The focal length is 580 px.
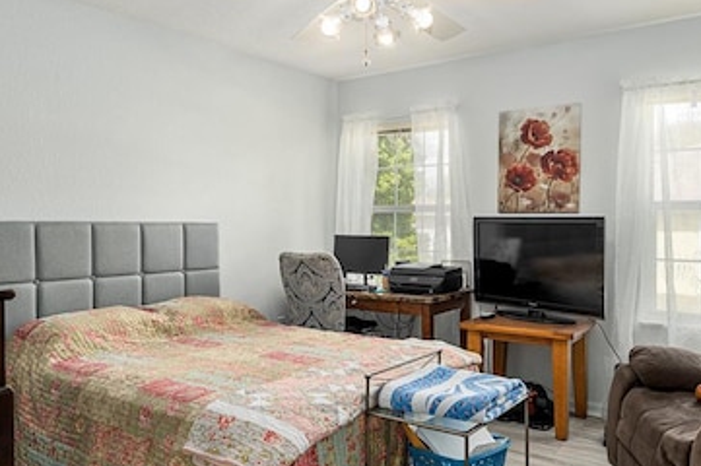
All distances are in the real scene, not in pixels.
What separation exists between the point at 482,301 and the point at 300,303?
133 centimetres

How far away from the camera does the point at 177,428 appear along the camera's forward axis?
1987 mm

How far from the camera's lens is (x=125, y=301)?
353cm

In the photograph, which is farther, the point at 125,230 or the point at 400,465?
the point at 125,230

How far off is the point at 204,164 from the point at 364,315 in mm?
1743

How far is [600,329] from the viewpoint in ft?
12.7

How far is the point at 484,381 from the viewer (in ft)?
6.92

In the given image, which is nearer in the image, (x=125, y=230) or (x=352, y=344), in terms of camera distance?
(x=352, y=344)

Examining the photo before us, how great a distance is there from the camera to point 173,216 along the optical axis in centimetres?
395

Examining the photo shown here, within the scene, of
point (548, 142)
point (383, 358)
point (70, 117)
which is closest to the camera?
point (383, 358)

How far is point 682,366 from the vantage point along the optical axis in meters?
2.89

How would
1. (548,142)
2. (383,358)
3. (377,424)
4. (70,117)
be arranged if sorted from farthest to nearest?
(548,142)
(70,117)
(383,358)
(377,424)

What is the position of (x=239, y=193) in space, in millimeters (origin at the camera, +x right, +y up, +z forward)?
(-830, 302, 4401)

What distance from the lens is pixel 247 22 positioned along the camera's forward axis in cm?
369

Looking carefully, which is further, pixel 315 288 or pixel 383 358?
pixel 315 288

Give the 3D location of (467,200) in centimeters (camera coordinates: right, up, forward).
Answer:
(90, 25, 440)

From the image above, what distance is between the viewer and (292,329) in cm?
350

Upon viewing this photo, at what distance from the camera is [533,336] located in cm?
351

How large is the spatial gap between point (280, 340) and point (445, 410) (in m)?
1.40

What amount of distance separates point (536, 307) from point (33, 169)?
3.19 meters

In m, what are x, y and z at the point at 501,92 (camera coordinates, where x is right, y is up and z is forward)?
(1.13, 1.05, 4.25)

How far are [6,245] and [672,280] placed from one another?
12.5 feet

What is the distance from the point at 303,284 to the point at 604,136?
2278 millimetres
